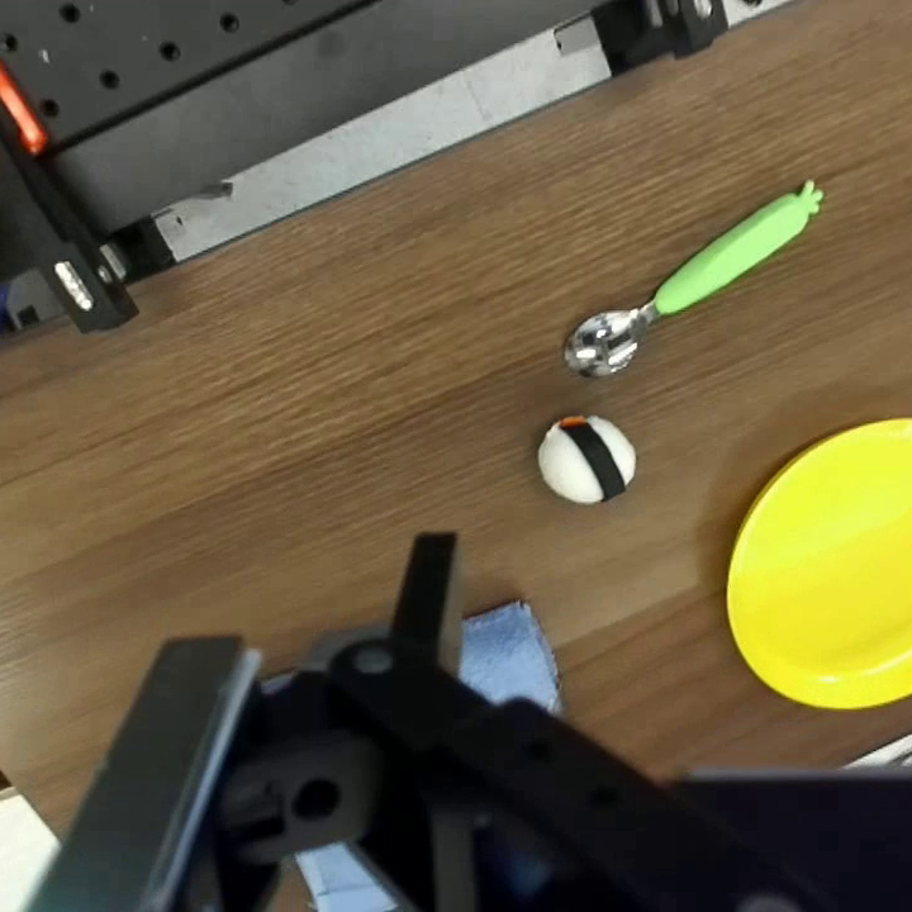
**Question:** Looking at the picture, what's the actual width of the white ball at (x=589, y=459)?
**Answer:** 4.9 centimeters

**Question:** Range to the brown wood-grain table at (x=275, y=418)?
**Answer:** 45.1 centimeters

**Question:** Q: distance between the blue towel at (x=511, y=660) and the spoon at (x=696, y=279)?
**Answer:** 21.8 centimeters

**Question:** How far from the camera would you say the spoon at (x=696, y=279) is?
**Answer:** 45.3 centimeters

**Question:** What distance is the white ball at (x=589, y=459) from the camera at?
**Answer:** 45.3 centimeters

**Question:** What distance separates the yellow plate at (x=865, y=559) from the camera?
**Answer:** 54.0 centimeters

